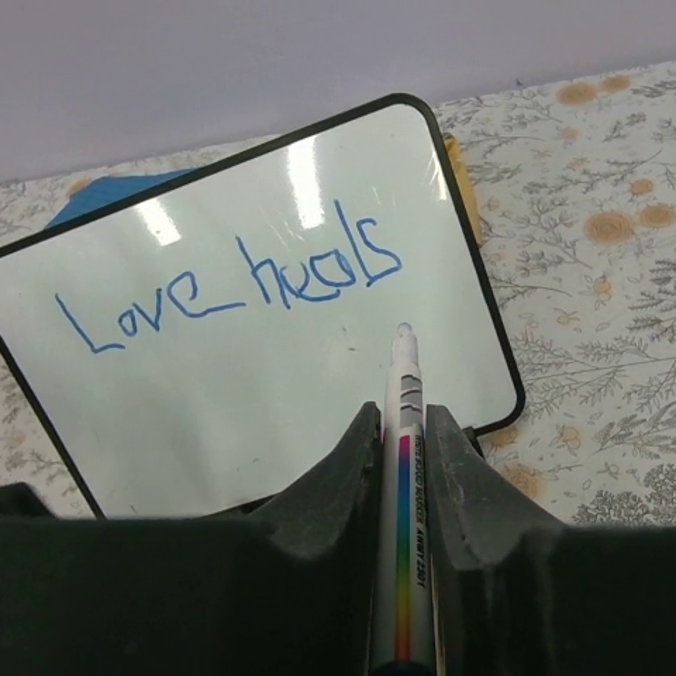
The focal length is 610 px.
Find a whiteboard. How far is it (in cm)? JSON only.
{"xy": [195, 313], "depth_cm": 36.0}
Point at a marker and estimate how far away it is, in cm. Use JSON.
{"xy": [402, 620], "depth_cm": 8.5}
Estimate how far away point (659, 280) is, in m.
0.463
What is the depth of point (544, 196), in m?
0.550
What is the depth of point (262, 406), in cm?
37.5
